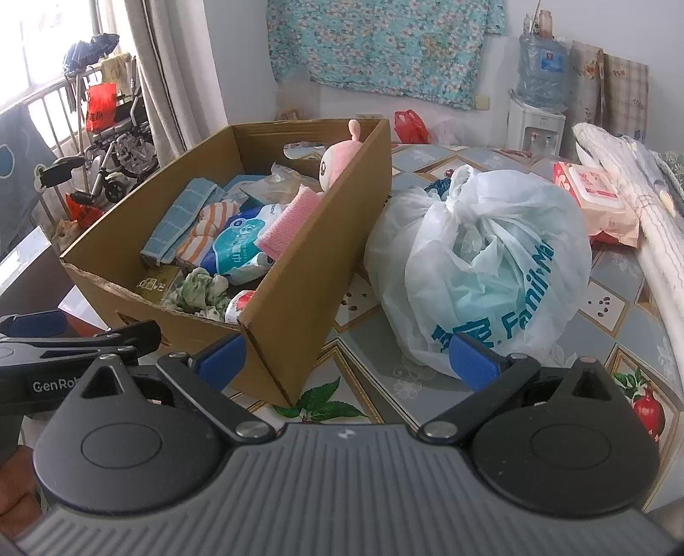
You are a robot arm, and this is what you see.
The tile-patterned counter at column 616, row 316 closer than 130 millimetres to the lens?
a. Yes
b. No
b
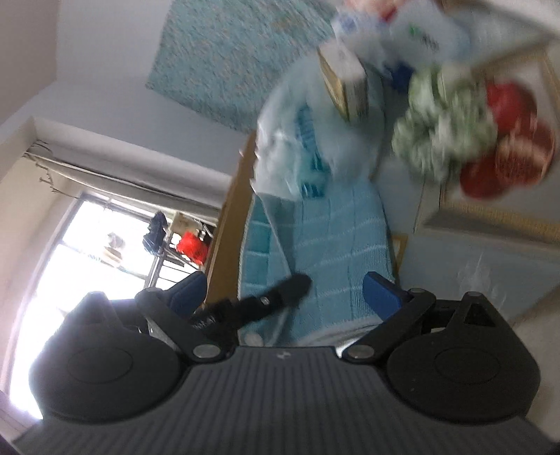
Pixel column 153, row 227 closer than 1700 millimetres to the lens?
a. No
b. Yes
a
